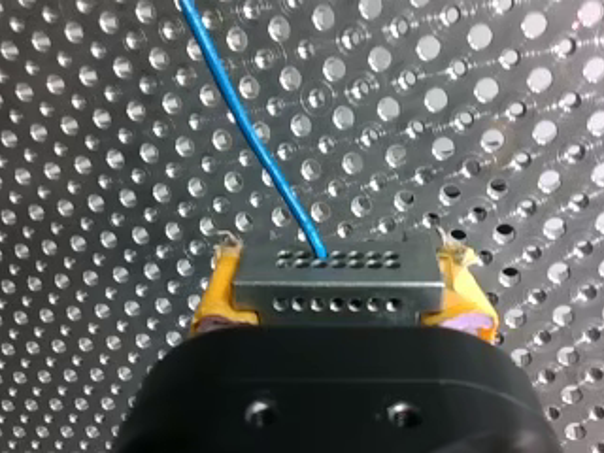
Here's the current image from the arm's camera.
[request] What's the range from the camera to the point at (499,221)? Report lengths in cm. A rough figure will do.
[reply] 24 centimetres from the camera.
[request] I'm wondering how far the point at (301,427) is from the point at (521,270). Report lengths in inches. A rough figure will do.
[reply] Roughly 8 inches in a straight line.
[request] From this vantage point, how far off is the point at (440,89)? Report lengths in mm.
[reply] Around 228 millimetres.
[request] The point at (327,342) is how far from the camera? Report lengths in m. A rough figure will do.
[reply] I'd say 0.09 metres.
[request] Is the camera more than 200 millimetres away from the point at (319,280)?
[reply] Nope
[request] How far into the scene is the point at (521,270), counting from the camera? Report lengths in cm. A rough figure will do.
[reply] Roughly 24 centimetres from the viewpoint.
